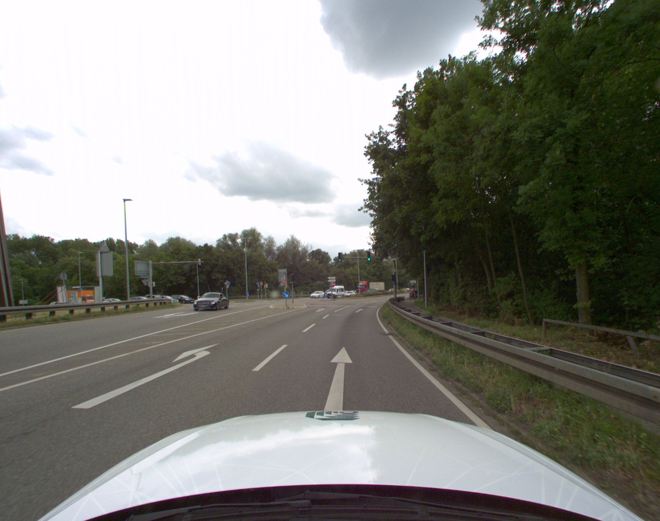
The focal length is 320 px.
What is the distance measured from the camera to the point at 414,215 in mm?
14026

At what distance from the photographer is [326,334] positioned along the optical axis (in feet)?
37.4

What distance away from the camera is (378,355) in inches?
297

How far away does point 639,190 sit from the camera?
8.41m

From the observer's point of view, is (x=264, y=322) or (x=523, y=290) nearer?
(x=523, y=290)

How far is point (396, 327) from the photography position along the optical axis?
41.1 ft

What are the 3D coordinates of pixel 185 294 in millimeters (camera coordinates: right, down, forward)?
(-34946, 8163, 77104)

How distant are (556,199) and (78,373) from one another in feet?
36.5

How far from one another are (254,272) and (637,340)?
7440 centimetres

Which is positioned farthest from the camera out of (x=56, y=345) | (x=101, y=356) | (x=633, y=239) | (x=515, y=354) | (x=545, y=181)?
(x=633, y=239)

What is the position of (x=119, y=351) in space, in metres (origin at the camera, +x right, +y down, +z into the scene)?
(-5.23, 2.24, 7.81)

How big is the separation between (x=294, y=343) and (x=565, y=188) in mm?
7789

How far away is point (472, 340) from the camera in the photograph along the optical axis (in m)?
5.86

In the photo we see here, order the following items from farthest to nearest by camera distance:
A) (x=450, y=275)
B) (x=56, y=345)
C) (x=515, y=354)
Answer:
(x=450, y=275), (x=56, y=345), (x=515, y=354)

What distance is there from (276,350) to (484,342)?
4.84 metres

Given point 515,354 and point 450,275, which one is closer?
point 515,354

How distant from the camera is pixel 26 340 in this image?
9.56m

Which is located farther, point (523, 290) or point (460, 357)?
point (523, 290)

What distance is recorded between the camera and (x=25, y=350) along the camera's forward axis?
7.94 m

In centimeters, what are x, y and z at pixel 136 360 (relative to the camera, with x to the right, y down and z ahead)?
(-421, 216, 682)

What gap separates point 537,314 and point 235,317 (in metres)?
15.4

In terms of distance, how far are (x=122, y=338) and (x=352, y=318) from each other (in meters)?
11.6

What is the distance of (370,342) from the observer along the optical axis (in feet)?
31.4
